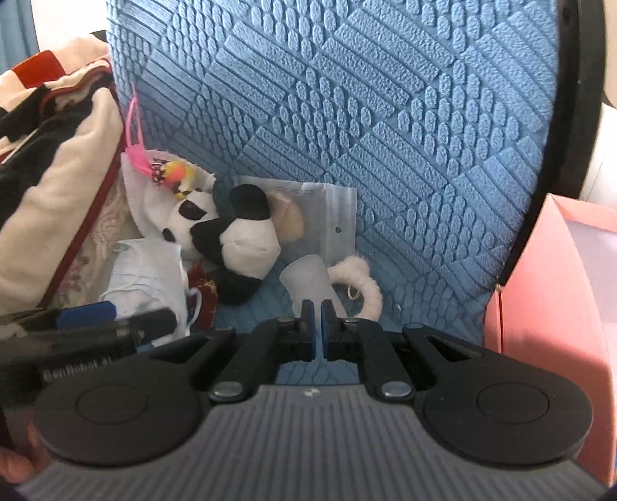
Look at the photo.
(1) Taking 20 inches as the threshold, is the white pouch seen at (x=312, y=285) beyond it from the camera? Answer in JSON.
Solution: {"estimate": false}
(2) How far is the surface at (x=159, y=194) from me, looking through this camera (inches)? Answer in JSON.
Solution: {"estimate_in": 9.9}
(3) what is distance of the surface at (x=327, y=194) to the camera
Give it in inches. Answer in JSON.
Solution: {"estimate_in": 8.9}
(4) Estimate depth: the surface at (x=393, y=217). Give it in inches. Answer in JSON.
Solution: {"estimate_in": 8.4}
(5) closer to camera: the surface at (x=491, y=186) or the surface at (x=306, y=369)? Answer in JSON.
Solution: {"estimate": "surface at (x=491, y=186)"}
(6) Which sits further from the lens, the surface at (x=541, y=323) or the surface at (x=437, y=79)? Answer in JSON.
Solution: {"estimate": "surface at (x=437, y=79)"}
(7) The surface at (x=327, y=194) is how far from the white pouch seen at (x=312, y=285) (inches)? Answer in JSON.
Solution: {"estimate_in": 2.9}
